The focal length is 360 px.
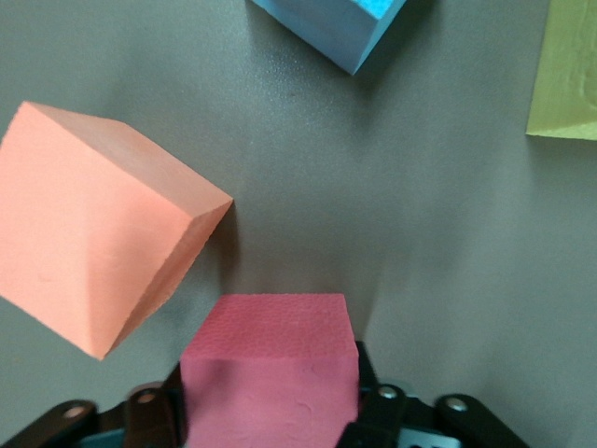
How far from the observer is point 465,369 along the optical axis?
179 millimetres

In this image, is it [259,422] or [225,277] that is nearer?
[259,422]

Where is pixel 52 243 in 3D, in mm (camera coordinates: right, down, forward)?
(-78, 6, 113)

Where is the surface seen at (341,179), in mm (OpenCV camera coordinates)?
(19, -21, 166)

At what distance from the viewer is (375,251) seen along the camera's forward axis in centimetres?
17.2

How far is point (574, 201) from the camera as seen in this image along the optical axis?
165 millimetres

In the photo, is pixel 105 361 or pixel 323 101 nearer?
pixel 323 101

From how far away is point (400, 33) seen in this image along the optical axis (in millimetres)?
155

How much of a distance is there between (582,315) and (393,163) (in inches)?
4.68

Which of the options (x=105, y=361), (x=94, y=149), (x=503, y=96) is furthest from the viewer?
(x=105, y=361)

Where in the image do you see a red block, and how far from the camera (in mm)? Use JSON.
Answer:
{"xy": [268, 358], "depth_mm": 118}

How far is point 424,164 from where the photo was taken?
0.539ft

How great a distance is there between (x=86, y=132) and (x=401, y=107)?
12.5 cm

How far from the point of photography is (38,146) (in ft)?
0.355

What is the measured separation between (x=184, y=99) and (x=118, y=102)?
0.102 ft

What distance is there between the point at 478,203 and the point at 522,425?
0.385 ft

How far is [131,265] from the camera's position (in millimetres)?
114

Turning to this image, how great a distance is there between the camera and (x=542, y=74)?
15.3 centimetres
